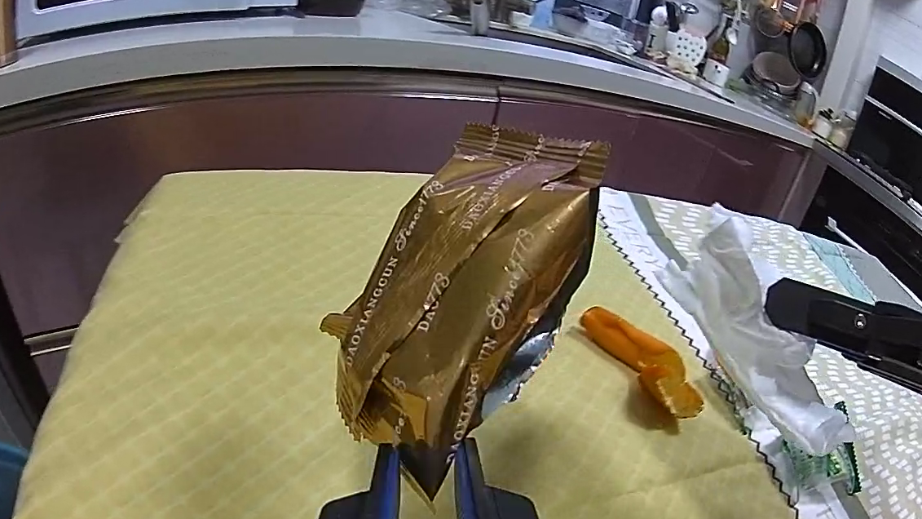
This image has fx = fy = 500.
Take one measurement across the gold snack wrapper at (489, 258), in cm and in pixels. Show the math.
Physical size ≈ 10.1 cm
Opposite edges: (361, 441), (573, 140)
Apparent size = √((573 - 361)² + (441 - 140)²) = 368 px
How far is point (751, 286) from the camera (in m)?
0.16
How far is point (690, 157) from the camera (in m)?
1.00
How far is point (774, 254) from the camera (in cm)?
45.8
